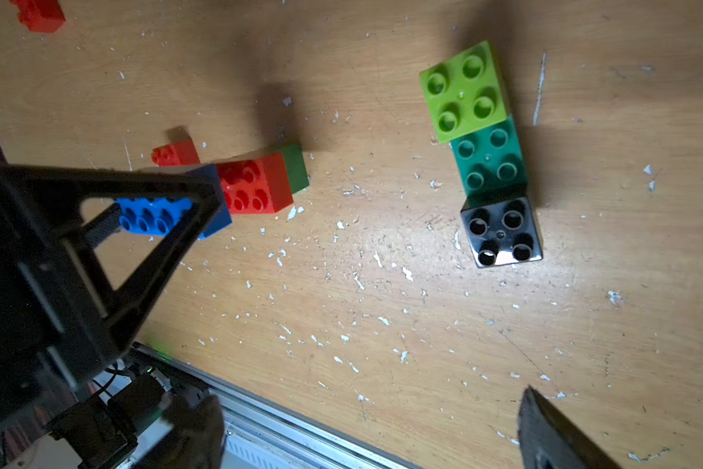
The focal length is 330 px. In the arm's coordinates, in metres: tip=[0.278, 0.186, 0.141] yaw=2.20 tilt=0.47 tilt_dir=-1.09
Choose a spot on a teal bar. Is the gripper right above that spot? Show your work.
Teal bar: pixel (489, 157)
Going straight down, the gripper lands at: (460, 232)
Error right in the picture ≈ 0.013 m
Error up in the picture ≈ 0.049 m
Picture right, in the arm's axes = (cos(yaw), sin(yaw)) = (cos(2.20), sin(2.20)) = (-0.589, 0.808)
Picture up, in the arm's axes = (-sin(yaw), cos(yaw)) = (-0.808, -0.589)
Move = error right * picture right + error up * picture up = 0.013 * (-0.589, 0.808) + 0.049 * (-0.808, -0.589) = (-0.047, -0.018) m
New position = tip + move = (0.278, 0.186) + (-0.047, -0.018) = (0.231, 0.168) m
Distance to move = sqrt((-0.047)^2 + (-0.018)^2) = 0.050 m
Lined up (within 0.02 m)? 0.050 >= 0.02, so no
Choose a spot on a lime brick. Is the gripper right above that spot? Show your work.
Lime brick: pixel (463, 92)
Going straight down, the gripper lands at: (460, 232)
Error right in the picture ≈ 0.000 m
Error up in the picture ≈ 0.079 m
Picture right, in the arm's axes = (cos(yaw), sin(yaw)) = (cos(2.20), sin(2.20)) = (-0.589, 0.808)
Picture up, in the arm's axes = (-sin(yaw), cos(yaw)) = (-0.808, -0.589)
Move = error right * picture right + error up * picture up = 0.000 * (-0.589, 0.808) + 0.079 * (-0.808, -0.589) = (-0.064, -0.047) m
New position = tip + move = (0.278, 0.186) + (-0.064, -0.047) = (0.214, 0.139) m
Distance to move = sqrt((-0.064)^2 + (-0.047)^2) = 0.079 m
Lined up (within 0.02 m)? 0.079 >= 0.02, so no
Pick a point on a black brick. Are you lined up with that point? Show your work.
Black brick: pixel (502, 230)
Going straight down, the gripper lands at: (460, 232)
Error right in the picture ≈ 0.025 m
Error up in the picture ≈ 0.021 m
Picture right, in the arm's axes = (cos(yaw), sin(yaw)) = (cos(2.20), sin(2.20)) = (-0.589, 0.808)
Picture up, in the arm's axes = (-sin(yaw), cos(yaw)) = (-0.808, -0.589)
Move = error right * picture right + error up * picture up = 0.025 * (-0.589, 0.808) + 0.021 * (-0.808, -0.589) = (-0.032, 0.008) m
New position = tip + move = (0.278, 0.186) + (-0.032, 0.008) = (0.246, 0.194) m
Distance to move = sqrt((-0.032)^2 + 0.008^2) = 0.033 m
Lined up (within 0.02 m)? 0.033 >= 0.02, so no
